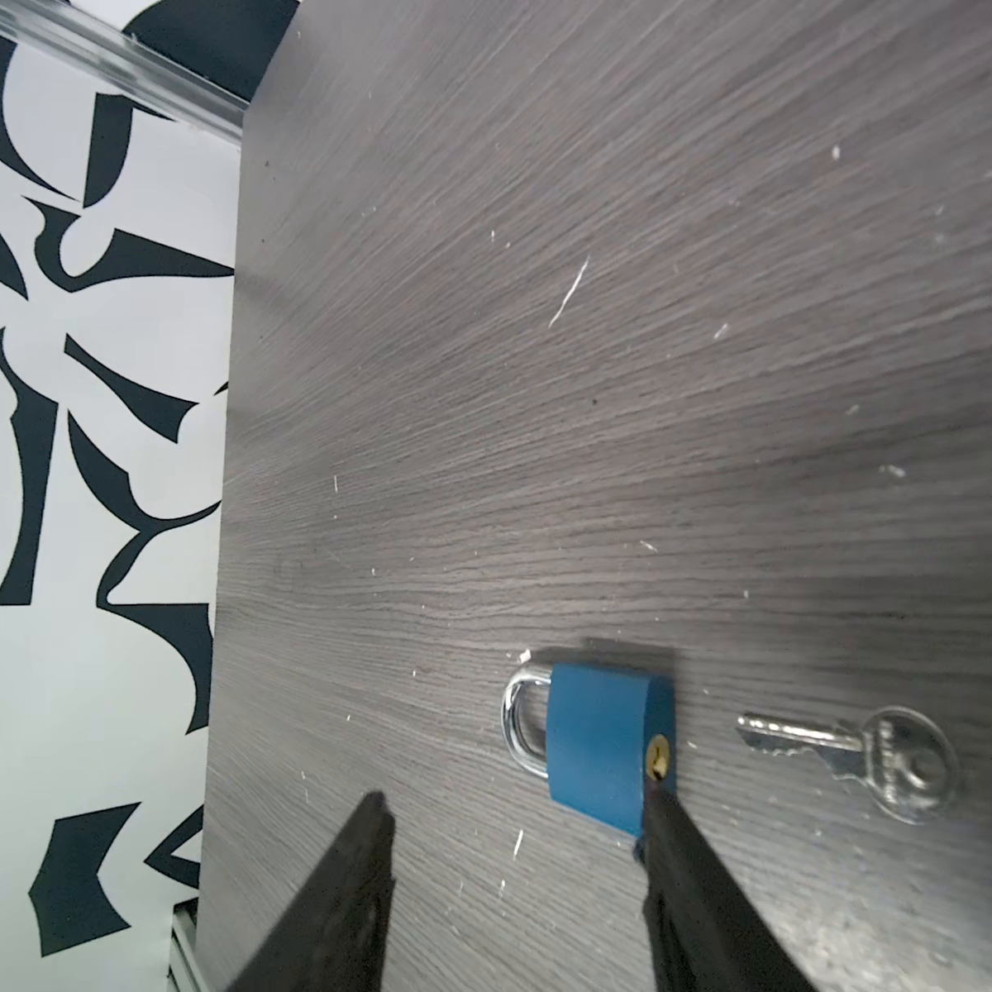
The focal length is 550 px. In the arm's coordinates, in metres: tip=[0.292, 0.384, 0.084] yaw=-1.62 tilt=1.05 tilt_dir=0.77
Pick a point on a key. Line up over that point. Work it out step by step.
Key: at (898, 755)
Where the gripper would land: (727, 752)
Gap right in the picture ≈ 0.037 m
Gap up in the picture ≈ 0.006 m
Picture right, in the arm's axes = (cos(yaw), sin(yaw)) = (cos(-1.62), sin(-1.62)) = (-0.049, -0.999)
Picture up, in the arm's axes = (-sin(yaw), cos(yaw)) = (0.999, -0.049)
Move = gap right * picture right + gap up * picture up = 0.037 * (-0.049, -0.999) + 0.006 * (0.999, -0.049) = (0.004, -0.037) m
Goal = tip + move = (0.292, 0.384) + (0.004, -0.037) = (0.296, 0.347) m
Length of the move = sqrt(0.004^2 + (-0.037)^2) = 0.037 m
Already lined up (within 0.02 m)? 0.037 >= 0.02, so no
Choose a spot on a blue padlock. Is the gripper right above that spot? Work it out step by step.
Blue padlock: at (612, 708)
Where the gripper would land: (727, 752)
Gap right in the picture ≈ -0.023 m
Gap up in the picture ≈ 0.008 m
Picture right, in the arm's axes = (cos(yaw), sin(yaw)) = (cos(-1.62), sin(-1.62)) = (-0.049, -0.999)
Picture up, in the arm's axes = (-sin(yaw), cos(yaw)) = (0.999, -0.049)
Move = gap right * picture right + gap up * picture up = -0.023 * (-0.049, -0.999) + 0.008 * (0.999, -0.049) = (0.009, 0.023) m
Goal = tip + move = (0.292, 0.384) + (0.009, 0.023) = (0.301, 0.407) m
Length of the move = sqrt(0.009^2 + 0.023^2) = 0.025 m
Lined up (within 0.02 m)? 0.025 >= 0.02, so no
